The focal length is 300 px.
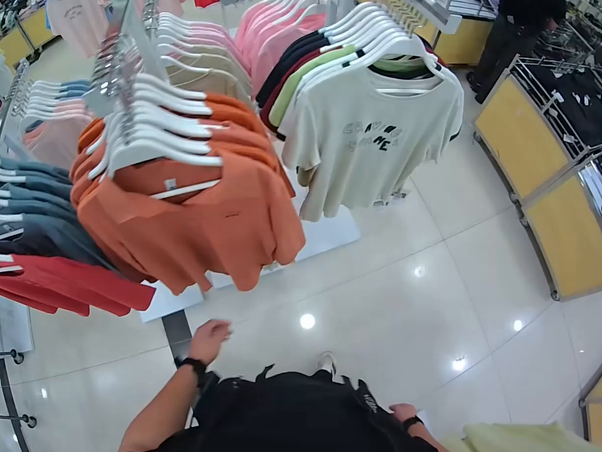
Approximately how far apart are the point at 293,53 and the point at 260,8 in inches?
18.78

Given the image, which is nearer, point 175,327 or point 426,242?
point 175,327

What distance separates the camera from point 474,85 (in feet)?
7.28

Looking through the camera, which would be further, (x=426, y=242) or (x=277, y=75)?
(x=426, y=242)

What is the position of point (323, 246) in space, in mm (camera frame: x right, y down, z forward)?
(121, 110, 1634)

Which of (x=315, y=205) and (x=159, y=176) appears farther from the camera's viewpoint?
(x=315, y=205)

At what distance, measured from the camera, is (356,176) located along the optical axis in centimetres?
85.9

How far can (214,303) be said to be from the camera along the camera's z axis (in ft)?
5.09

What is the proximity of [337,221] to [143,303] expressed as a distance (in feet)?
3.58

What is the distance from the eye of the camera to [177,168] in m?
0.45

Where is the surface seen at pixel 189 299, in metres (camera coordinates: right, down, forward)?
(-0.590, 0.385, 1.499)

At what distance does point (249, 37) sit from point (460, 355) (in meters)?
1.90

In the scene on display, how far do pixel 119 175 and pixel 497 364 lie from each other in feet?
6.56

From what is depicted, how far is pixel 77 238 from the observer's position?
1.725 feet

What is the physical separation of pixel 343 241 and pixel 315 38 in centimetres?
126.6

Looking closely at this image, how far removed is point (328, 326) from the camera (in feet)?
5.68

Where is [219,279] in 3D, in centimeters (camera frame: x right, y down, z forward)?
(-43.1, 28.3, 155.4)

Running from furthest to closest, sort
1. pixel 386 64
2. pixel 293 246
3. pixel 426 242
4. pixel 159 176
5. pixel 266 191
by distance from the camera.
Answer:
pixel 426 242 > pixel 293 246 > pixel 386 64 > pixel 266 191 > pixel 159 176

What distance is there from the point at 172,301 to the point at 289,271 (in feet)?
2.21

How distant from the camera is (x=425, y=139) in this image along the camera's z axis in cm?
74.6

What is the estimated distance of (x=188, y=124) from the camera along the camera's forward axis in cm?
44.7

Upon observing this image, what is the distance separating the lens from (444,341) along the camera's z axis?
1535mm

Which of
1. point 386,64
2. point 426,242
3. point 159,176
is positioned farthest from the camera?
point 426,242
